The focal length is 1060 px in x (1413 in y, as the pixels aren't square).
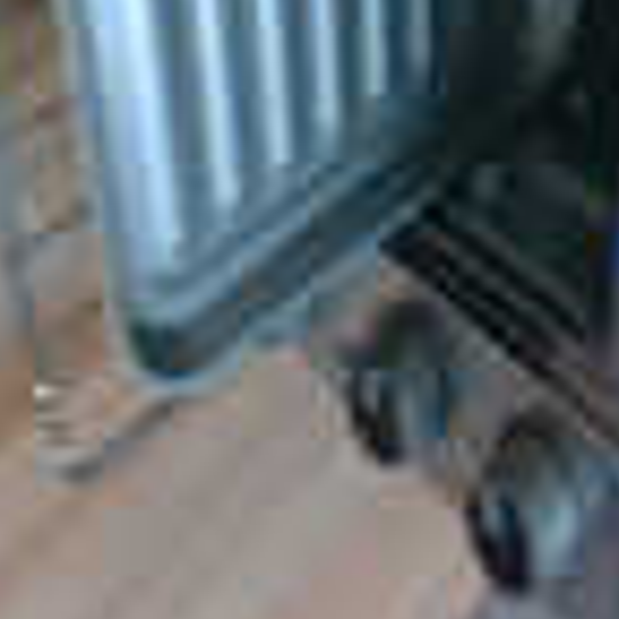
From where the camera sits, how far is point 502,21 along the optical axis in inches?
15.35

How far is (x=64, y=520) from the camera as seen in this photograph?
44.2 cm

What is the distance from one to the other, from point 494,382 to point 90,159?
0.496 feet

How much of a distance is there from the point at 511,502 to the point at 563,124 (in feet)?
0.375

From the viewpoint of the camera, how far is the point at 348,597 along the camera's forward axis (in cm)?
61.5

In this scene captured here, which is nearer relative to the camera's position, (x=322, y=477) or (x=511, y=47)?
(x=511, y=47)

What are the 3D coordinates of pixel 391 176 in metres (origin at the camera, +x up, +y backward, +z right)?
(0.034, -0.364, 0.028)

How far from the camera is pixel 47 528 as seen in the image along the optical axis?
43.7 cm

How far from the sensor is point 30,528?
43.1 cm

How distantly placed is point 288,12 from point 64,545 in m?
0.208

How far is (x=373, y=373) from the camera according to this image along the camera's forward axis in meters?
0.380

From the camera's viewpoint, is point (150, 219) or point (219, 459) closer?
point (150, 219)

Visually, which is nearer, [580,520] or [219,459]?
[580,520]

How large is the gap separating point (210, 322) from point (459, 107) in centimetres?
11.3

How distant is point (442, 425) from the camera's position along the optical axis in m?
0.388

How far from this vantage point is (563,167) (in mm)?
381

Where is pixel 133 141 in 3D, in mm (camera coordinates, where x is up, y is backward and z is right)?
(35, -300, -49)
